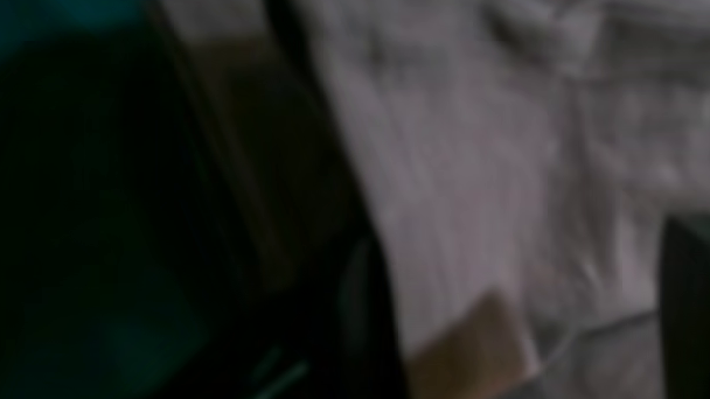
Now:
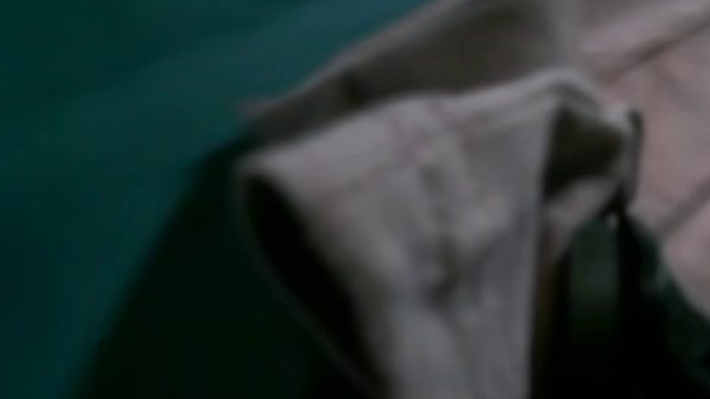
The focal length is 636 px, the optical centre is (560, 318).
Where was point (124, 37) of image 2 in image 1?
out of view
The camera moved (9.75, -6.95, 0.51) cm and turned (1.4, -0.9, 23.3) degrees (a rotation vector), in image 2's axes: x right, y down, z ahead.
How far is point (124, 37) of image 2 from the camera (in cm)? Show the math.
In image 1: out of view, so can't triangulate
Estimated depth ~ 15.0 cm
